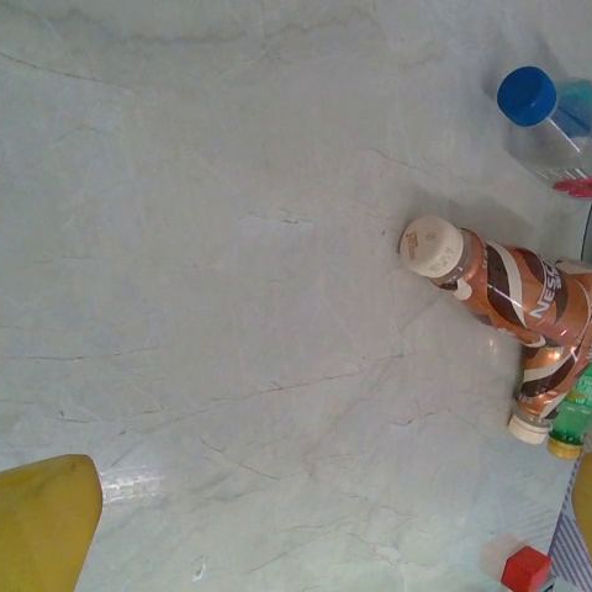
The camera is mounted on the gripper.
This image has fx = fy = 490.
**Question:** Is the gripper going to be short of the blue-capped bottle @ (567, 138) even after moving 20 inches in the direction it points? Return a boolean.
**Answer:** false

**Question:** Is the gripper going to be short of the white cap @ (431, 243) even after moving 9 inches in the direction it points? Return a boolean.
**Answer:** false

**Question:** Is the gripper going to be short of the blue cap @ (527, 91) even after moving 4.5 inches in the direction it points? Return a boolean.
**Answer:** true

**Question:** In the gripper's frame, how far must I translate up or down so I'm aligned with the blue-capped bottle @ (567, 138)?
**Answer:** up by 2.9 centimeters

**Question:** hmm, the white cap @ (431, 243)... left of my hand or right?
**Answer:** right

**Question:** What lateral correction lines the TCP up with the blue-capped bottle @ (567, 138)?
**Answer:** right by 14.9 centimeters

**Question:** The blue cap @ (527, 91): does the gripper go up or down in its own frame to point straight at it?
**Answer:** up

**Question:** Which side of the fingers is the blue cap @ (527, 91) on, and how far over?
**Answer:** right by 11.4 centimeters

